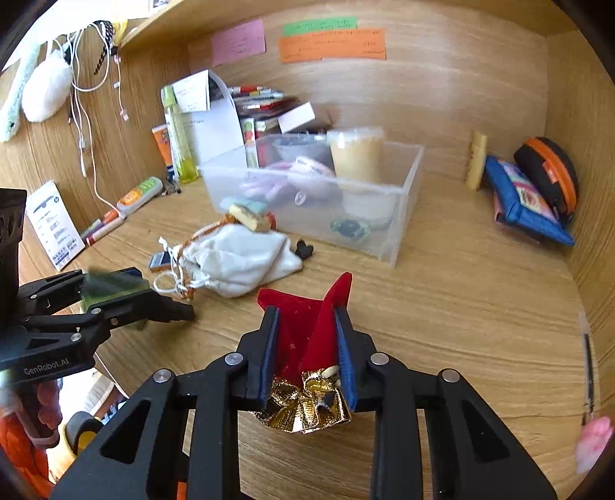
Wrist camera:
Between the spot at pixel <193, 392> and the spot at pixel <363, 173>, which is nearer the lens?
spot at pixel <193, 392>
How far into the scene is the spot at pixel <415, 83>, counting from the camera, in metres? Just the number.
0.296
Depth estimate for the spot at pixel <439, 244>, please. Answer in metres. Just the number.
0.229
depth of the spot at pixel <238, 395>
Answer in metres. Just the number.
0.062
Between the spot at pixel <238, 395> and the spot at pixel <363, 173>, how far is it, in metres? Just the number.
0.232
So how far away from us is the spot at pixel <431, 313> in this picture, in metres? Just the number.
0.166
